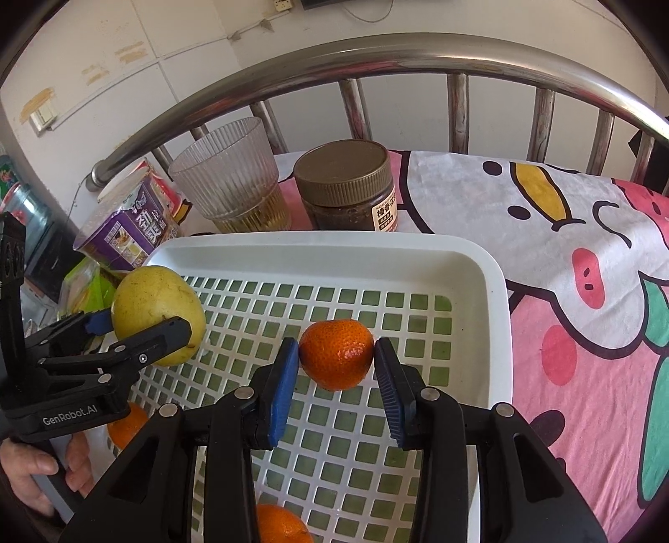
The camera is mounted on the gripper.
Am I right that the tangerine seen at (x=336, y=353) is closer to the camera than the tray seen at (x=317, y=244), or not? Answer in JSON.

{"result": true}

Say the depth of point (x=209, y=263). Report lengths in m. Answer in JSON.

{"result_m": 0.212}

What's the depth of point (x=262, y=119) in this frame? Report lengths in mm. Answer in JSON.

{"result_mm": 330}

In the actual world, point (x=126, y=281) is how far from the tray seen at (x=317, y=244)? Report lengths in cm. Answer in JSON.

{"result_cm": 13.0}

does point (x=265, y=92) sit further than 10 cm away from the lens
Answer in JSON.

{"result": true}

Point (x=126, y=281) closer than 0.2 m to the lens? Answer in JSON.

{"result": true}

